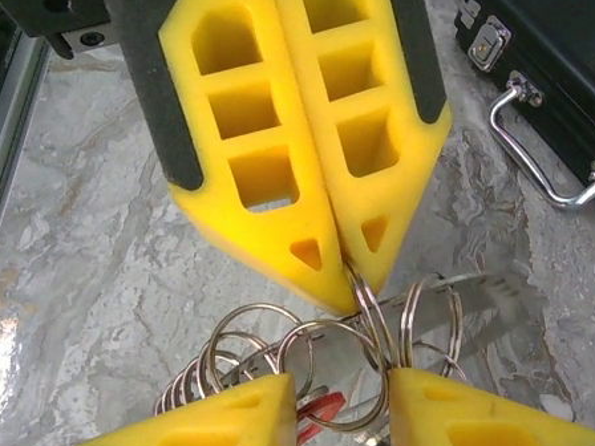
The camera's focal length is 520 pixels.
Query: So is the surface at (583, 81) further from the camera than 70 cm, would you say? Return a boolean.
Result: False
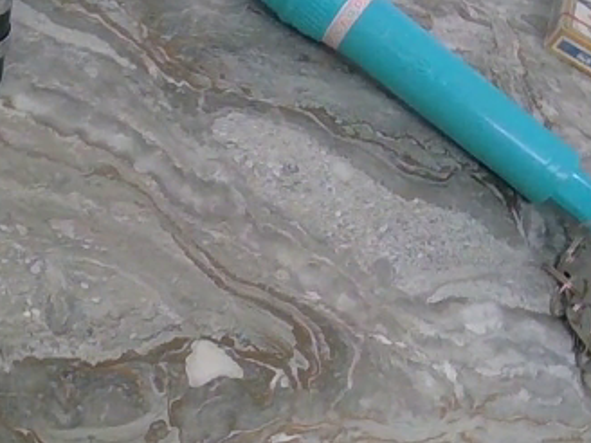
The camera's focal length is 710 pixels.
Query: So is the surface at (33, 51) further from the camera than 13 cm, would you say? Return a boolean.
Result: True
